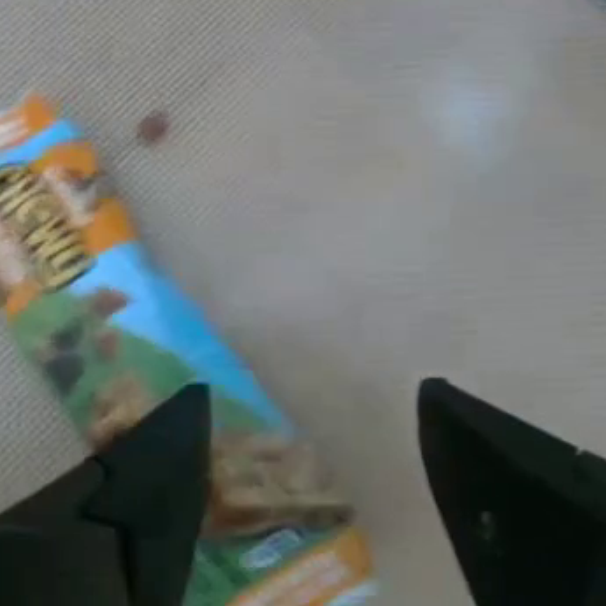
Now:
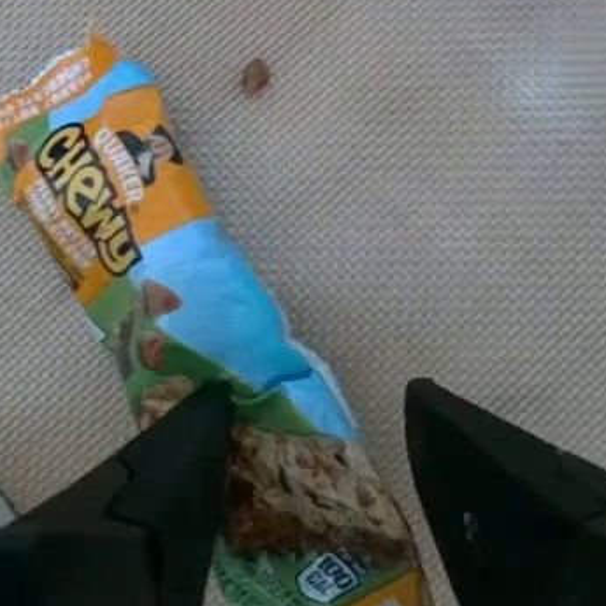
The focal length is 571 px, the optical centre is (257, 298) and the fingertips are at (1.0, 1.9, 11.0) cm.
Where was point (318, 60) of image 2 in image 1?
[207, 113]
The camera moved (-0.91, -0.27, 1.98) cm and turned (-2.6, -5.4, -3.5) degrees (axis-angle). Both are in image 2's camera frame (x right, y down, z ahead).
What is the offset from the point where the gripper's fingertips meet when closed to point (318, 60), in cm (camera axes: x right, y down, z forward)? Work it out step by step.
In image 1: (207, 113)
Lens distortion: small
With the camera's turn undone = (207, 113) rotated by (2.6, 5.4, 3.5) degrees = (273, 83)
Disparity in x = 273 − 318 = -45 px
Pixels from centre = 273 − 257 = 16 px
Depth = (focal length × move right − pixels from centre × move ahead) / disparity = (571 × (-0.91) − 16 × 1.98) / (-45) = (-519.61 − 31.68) / (-45) = -551.29 / (-45) = 12.3 cm
Right of the camera = (x − centre x) × depth / focal length = (318 − 257) × 12.3 / 571 = 1.3 cm
Down from the camera = (y − centre y) × depth / focal length = (60 − 298) × 12.3 / 571 = -5.1 cm
From the fingertips = (right, down, depth) − fingertips = (1.3, -5.1, 12.3) − (1.0, 1.9, 11.0) = (0.3, -7.0, 1.3) cm
Would the fingertips close on that exact spot? no
